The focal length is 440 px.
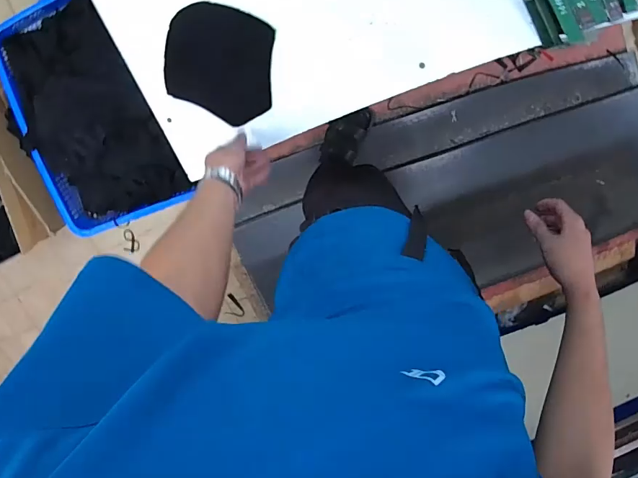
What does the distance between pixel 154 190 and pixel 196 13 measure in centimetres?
49.5

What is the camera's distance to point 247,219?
4.817ft

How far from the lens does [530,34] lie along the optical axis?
616mm

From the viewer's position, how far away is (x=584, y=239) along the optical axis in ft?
1.62

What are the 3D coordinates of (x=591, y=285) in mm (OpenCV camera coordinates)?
(328, 48, 453)

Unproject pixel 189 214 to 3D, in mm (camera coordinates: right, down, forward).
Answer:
(-140, -27, 467)

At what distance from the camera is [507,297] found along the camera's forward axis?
1575 millimetres

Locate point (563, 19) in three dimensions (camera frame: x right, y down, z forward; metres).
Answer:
(0.374, -0.320, 0.522)

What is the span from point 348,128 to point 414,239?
867 millimetres

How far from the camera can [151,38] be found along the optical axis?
0.64m

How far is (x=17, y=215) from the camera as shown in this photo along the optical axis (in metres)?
1.04

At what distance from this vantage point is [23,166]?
1.05 m

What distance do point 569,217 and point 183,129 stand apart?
60.9 centimetres

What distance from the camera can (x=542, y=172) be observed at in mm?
1333

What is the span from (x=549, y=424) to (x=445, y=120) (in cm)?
104.0

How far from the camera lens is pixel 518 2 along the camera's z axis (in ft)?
1.96

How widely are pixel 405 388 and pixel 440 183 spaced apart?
123.5 cm

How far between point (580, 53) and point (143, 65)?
48.91 inches
